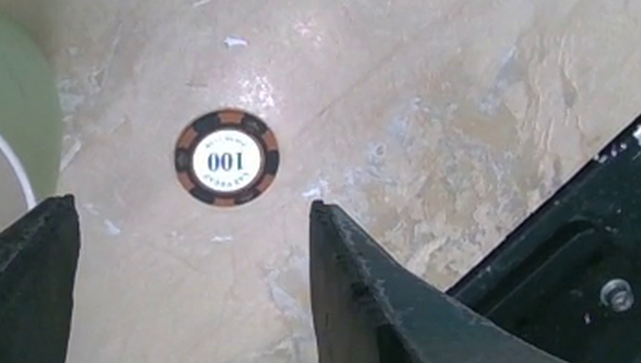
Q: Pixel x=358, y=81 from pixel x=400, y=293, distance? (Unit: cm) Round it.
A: roughly 20 cm
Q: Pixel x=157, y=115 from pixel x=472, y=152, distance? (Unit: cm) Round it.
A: roughly 13 cm
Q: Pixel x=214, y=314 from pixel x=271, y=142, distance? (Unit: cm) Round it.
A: roughly 8 cm
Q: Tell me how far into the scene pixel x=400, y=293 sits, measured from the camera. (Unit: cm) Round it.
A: It's about 10 cm away.
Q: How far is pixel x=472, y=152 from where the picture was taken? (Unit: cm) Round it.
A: The depth is 32 cm.
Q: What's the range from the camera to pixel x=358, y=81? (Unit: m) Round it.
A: Looks like 0.30 m.
